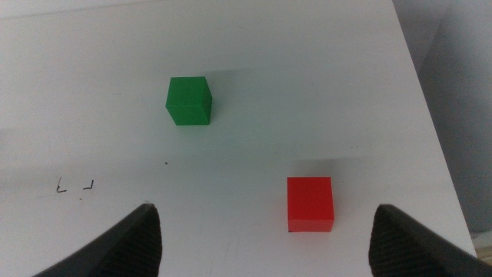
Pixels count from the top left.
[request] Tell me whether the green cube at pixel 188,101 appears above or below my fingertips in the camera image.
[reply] Above.
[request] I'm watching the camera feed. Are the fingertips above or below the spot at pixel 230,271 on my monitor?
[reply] Above.
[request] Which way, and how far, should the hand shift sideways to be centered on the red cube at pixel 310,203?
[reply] 6.2 cm right.
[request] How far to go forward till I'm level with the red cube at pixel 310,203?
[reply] Roughly 22.6 cm.
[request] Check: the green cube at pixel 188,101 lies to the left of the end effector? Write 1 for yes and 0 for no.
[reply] 1
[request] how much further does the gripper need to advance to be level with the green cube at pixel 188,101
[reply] Roughly 34.6 cm.
